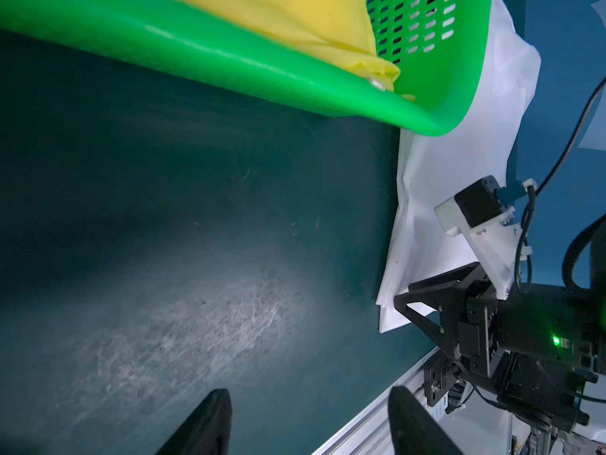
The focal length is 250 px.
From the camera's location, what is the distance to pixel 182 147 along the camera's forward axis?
0.16m

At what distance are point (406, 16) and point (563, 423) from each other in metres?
0.44

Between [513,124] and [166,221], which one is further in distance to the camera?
[513,124]

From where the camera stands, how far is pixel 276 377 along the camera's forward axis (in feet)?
0.71

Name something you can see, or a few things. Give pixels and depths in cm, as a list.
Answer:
- folded white raincoat [452,157]: 28.7 cm
- folded yellow raincoat [288,20]: 15.0 cm
- green basket [266,74]: 9.0 cm

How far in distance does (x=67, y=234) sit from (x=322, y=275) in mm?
174

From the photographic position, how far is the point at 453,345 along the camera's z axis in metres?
0.23

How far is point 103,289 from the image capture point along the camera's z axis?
5.72 inches

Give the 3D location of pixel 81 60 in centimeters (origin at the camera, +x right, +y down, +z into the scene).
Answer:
(-10.9, -7.8, 13.2)

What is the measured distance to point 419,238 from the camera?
0.964ft

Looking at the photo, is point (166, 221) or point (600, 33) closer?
point (166, 221)

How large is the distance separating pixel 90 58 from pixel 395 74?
185 mm

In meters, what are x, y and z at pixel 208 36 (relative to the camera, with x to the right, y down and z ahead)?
(-0.028, -0.053, 0.077)

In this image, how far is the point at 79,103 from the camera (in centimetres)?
13.3

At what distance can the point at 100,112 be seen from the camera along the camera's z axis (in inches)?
5.41

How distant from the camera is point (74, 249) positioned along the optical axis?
0.450 ft

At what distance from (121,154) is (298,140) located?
117 mm

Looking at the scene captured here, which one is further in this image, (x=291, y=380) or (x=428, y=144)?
(x=428, y=144)
